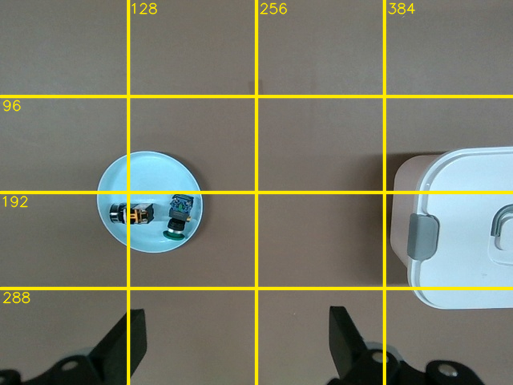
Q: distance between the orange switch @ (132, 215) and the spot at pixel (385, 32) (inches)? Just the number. 20.5
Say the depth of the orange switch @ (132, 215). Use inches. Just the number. 20.9
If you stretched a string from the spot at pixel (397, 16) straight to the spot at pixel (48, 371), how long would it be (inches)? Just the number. 23.8
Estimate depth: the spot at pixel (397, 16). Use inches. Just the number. 19.7
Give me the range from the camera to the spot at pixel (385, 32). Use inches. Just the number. 19.9
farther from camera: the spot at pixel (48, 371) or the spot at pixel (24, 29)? spot at pixel (24, 29)
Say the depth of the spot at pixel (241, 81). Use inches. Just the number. 20.4
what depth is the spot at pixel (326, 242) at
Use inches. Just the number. 23.1
